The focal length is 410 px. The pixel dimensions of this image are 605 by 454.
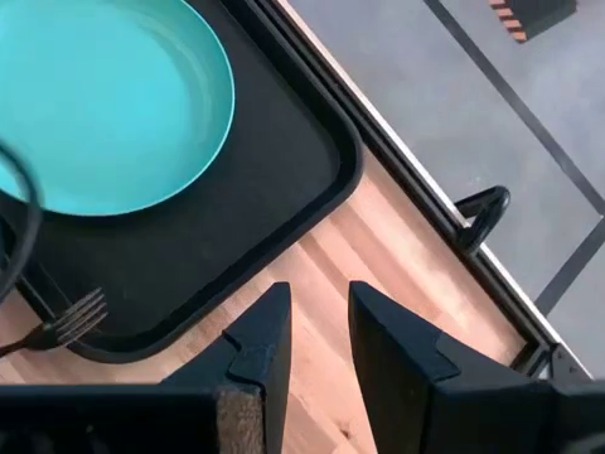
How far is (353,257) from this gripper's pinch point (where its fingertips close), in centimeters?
34.0

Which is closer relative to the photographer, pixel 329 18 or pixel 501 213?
pixel 501 213

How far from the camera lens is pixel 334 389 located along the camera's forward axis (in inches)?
16.09

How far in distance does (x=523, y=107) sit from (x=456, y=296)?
1.605m

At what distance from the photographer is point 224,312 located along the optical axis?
0.391 m

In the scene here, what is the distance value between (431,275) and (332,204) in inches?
5.68

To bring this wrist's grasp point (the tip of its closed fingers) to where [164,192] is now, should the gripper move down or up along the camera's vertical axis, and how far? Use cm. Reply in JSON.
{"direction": "up", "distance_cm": 5.1}

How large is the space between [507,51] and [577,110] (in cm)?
41.7

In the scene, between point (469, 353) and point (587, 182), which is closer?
point (469, 353)

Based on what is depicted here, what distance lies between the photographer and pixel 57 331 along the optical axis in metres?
0.329

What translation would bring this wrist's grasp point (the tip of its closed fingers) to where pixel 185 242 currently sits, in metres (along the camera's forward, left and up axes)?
(0.284, 0.120, 0.003)

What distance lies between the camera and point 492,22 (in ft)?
5.988

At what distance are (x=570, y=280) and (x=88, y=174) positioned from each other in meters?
1.783

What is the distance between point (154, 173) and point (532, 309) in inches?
17.56

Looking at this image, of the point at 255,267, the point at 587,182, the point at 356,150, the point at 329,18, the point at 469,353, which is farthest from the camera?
the point at 587,182

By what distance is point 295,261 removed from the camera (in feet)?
1.395

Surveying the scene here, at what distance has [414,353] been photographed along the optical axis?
0.068m

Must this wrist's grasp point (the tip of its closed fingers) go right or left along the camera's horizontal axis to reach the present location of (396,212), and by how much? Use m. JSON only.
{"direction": "right", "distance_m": 0.101}

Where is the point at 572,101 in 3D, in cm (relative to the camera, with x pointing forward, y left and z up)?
(186.0, -120.0, 55.8)

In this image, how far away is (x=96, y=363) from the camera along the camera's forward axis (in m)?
0.349

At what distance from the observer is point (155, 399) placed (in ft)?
0.110

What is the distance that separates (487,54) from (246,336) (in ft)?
6.626

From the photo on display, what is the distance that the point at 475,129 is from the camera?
5.432 feet

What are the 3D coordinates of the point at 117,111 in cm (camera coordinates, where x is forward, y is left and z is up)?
(39.7, 18.4, 11.4)

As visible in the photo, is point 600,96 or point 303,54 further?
point 600,96

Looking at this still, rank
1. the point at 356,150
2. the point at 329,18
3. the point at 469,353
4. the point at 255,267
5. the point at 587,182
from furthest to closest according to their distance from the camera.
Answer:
the point at 587,182 → the point at 329,18 → the point at 356,150 → the point at 255,267 → the point at 469,353

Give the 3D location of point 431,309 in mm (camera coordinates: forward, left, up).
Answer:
(460, -143, -92)
